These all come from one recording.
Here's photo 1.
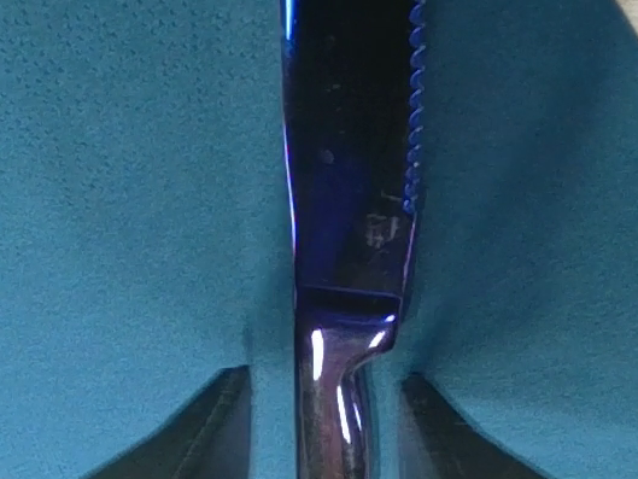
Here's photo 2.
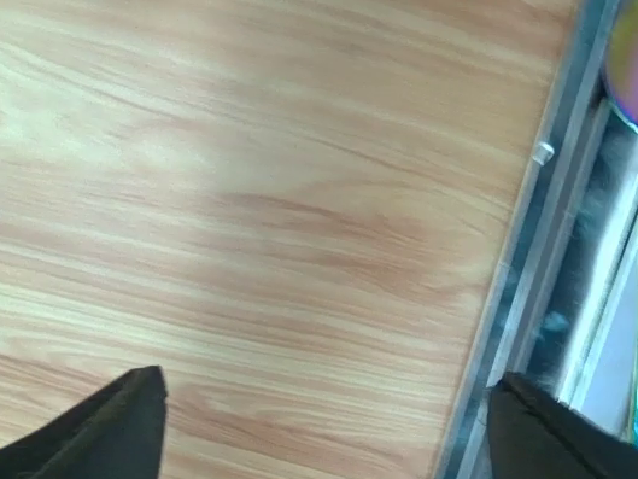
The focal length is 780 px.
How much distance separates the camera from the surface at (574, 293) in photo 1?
12.8 centimetres, roughly.

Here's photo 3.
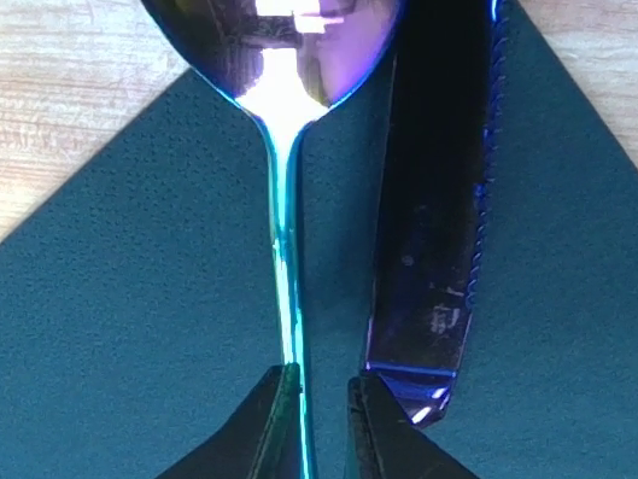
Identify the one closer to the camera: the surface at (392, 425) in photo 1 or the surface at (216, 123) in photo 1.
Looks like the surface at (216, 123) in photo 1.

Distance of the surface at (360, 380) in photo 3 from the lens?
Its depth is about 13.7 centimetres.

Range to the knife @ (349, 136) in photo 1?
11.1 centimetres or so.

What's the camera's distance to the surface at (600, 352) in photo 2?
The depth is 29.8 centimetres.

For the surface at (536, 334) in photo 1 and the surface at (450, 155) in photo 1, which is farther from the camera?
The surface at (536, 334) in photo 1, I'd say.

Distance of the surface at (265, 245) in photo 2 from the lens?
31.3 centimetres or so.

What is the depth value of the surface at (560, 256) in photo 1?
Roughly 12.4 centimetres.

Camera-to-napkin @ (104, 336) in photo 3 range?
It's roughly 17.1 centimetres from the lens.

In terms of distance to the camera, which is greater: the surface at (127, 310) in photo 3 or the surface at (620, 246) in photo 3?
The surface at (127, 310) in photo 3, by depth.

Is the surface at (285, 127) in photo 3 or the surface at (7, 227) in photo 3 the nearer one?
Going with the surface at (285, 127) in photo 3.

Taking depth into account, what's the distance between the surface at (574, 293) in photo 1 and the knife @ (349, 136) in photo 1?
~4.8 centimetres

